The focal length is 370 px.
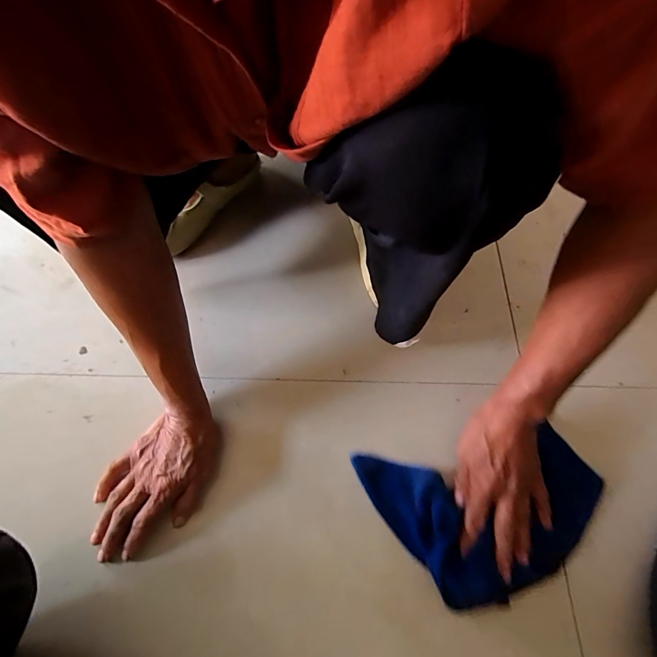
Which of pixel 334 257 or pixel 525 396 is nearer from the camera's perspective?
pixel 525 396

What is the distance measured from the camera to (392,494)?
16.12 inches

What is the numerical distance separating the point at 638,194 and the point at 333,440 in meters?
0.36

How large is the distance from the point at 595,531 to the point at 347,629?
360mm

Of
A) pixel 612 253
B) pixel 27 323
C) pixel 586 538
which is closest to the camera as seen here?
pixel 612 253

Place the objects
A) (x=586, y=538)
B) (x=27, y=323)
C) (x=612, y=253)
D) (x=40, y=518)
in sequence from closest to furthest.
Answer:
(x=612, y=253) < (x=586, y=538) < (x=40, y=518) < (x=27, y=323)

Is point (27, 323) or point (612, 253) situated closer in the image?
point (612, 253)

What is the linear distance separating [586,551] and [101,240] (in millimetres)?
543

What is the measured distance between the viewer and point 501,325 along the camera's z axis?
0.51 m

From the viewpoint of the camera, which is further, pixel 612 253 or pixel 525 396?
pixel 525 396

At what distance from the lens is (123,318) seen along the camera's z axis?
334 mm

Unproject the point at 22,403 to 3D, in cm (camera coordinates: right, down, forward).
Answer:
(-38.1, 9.3, 46.6)

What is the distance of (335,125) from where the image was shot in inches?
7.09

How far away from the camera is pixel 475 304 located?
520 millimetres

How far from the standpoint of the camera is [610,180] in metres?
0.23

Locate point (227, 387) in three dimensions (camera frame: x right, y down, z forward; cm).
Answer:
(-12.7, 7.4, 47.1)

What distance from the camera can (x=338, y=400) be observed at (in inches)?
18.43

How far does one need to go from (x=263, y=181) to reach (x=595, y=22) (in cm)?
55.0

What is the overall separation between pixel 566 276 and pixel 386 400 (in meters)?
0.24

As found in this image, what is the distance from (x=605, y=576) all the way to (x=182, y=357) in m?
0.48

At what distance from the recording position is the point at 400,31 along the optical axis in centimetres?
13.5

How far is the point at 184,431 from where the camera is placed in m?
0.40

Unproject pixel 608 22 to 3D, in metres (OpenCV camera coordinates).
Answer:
(0.104, -0.114, 0.140)
